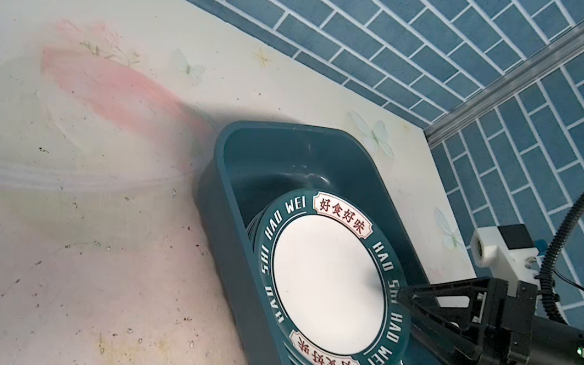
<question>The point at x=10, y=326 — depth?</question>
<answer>I'd say 22 cm.</answer>
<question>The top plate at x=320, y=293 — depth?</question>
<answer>I'd say 34 cm.</answer>
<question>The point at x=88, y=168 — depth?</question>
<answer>I'd say 31 cm.</answer>
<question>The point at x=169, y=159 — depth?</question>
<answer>I'd say 37 cm.</answer>
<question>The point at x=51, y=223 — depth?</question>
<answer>I'd say 27 cm.</answer>
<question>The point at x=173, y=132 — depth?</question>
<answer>I'd say 39 cm.</answer>
